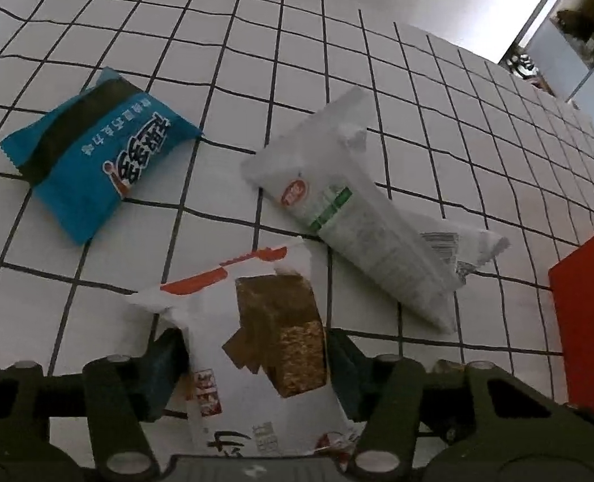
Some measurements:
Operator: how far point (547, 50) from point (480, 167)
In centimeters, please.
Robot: 281.3 cm.
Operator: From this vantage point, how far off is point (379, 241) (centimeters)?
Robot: 19.6 cm.
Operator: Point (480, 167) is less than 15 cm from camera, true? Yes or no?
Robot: No.
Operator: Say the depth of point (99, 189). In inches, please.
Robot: 6.9 in.
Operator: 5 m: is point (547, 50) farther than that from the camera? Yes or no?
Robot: No.
